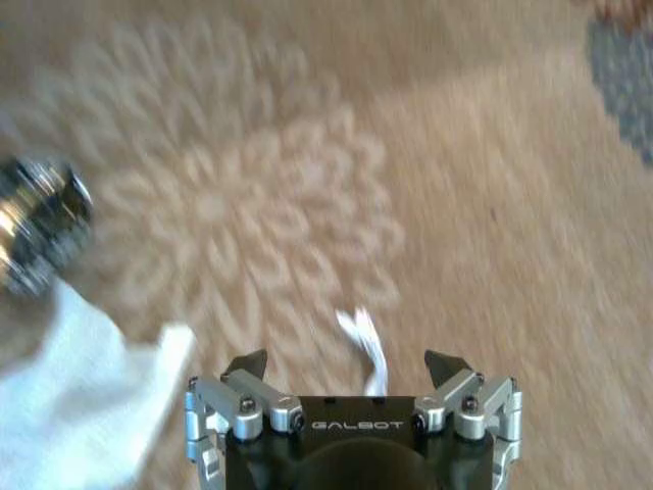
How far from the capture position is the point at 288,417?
130mm

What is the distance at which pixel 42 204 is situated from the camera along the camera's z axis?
0.288m
